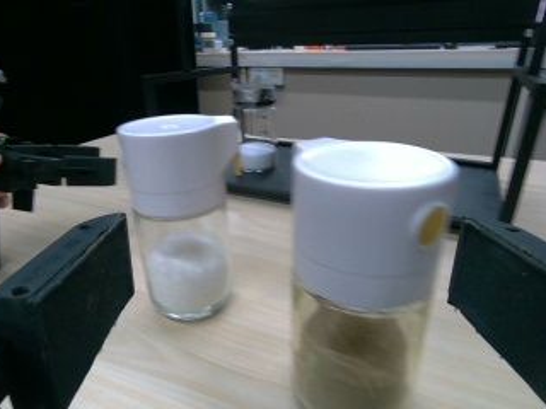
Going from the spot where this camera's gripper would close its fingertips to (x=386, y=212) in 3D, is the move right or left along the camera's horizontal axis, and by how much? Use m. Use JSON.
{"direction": "right", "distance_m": 0.033}

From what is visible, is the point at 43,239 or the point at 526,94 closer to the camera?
the point at 43,239

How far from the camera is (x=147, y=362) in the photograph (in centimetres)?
21.6

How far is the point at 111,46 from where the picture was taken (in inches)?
62.36

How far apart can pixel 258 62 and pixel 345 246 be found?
6.025 feet

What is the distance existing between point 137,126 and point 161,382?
146mm

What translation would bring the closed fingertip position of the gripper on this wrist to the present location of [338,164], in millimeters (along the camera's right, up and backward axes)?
(21, 21, -26)

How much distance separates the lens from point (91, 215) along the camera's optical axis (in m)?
0.404

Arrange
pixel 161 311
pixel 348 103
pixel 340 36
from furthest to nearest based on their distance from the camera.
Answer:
pixel 348 103 → pixel 340 36 → pixel 161 311

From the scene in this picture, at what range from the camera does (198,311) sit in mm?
244

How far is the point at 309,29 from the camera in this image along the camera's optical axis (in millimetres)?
518

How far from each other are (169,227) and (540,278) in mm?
180

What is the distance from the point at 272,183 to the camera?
1.523 ft

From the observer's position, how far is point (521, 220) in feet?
1.266

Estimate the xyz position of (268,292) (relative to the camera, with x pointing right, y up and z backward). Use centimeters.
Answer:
(-0.4, -6.6, -27.9)

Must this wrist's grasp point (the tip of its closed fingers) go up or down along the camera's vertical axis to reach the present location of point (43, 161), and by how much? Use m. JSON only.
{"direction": "up", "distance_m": 0.039}

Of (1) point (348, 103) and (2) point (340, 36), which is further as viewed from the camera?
(1) point (348, 103)

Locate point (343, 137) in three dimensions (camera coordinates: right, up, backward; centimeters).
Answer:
(34.8, 33.4, -185.5)

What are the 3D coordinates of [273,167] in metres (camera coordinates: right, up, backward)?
(0.001, 0.050, -0.512)

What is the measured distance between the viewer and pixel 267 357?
22.2 cm

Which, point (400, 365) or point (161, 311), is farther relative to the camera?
point (161, 311)

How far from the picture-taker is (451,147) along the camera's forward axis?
1684mm

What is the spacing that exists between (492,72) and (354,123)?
0.584 meters

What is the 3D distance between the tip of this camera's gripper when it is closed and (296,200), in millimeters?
32

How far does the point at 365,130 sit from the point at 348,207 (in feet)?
5.784

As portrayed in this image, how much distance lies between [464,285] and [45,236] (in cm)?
38.4

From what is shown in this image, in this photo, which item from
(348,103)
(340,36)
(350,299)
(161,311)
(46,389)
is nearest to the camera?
(46,389)
